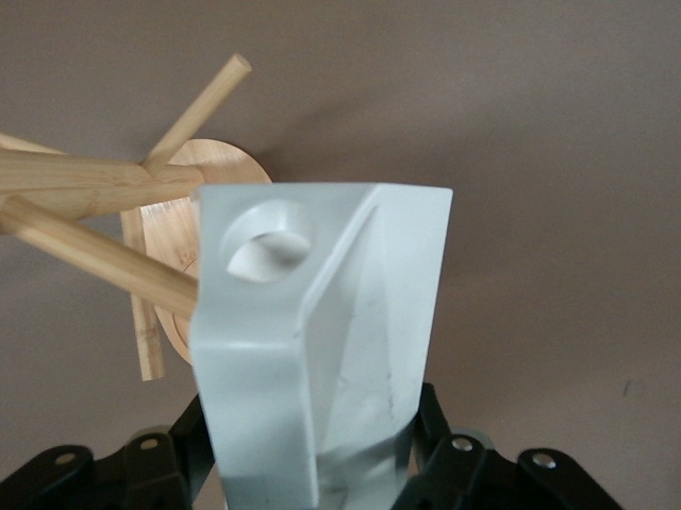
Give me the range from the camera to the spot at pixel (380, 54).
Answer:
34.9 cm
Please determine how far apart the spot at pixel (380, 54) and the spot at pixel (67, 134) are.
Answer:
26.4 cm
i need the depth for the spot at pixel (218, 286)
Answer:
10.1 cm
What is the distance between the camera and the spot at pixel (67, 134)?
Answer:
32.8 cm
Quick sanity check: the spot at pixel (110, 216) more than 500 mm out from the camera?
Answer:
no
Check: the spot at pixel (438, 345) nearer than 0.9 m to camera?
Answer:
yes
